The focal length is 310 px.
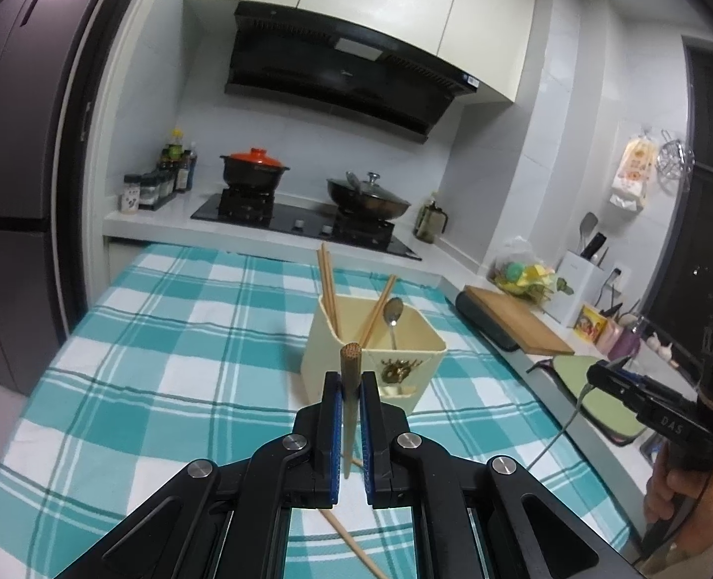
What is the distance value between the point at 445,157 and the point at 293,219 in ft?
2.739

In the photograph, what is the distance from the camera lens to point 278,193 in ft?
4.109

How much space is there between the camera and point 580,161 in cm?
83.9

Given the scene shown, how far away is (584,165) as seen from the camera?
2.699 feet

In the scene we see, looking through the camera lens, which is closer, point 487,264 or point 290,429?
point 290,429

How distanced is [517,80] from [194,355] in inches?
53.96

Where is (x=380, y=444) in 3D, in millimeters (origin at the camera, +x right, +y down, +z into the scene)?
(6, 40, 71)

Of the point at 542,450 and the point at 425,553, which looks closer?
the point at 425,553

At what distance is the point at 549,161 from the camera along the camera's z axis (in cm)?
94.8

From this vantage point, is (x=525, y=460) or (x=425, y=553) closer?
(x=425, y=553)

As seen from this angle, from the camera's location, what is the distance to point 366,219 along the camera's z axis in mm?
1066

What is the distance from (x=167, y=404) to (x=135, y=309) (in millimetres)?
228

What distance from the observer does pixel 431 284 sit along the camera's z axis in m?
0.945

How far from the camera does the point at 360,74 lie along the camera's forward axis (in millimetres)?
943

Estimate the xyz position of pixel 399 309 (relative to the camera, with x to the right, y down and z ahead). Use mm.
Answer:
(65, 29, 456)

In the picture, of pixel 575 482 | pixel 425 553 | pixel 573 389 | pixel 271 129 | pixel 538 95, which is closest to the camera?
pixel 425 553

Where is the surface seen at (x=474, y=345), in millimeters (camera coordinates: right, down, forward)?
(286, 133, 691)

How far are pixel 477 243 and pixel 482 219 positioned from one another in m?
0.098

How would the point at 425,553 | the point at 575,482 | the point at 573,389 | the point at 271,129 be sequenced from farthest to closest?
the point at 271,129
the point at 573,389
the point at 575,482
the point at 425,553

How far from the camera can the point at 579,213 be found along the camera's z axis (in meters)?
0.889

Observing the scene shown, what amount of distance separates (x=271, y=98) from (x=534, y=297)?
1.279 metres

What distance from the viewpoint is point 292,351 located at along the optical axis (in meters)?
0.475

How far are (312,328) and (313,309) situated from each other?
21.8 cm
